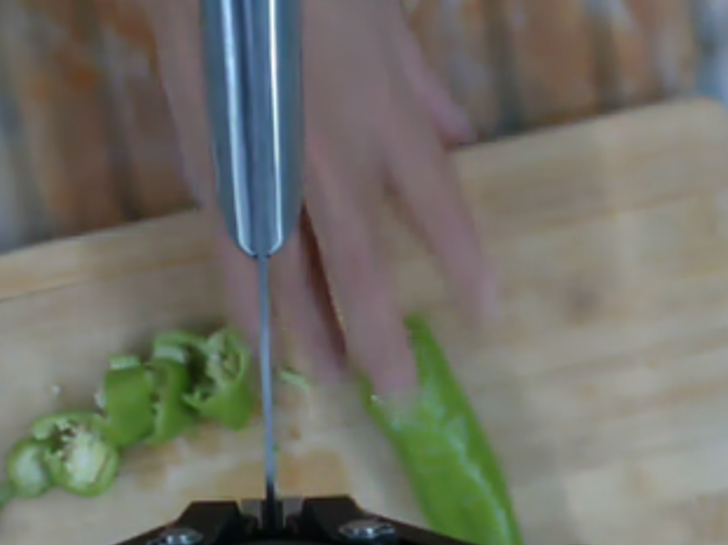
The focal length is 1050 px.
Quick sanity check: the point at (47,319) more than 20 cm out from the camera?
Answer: Yep
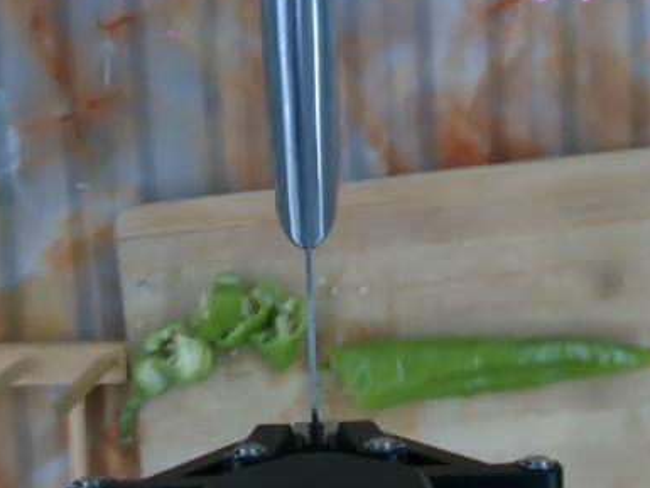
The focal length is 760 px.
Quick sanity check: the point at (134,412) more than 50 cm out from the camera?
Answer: Nope
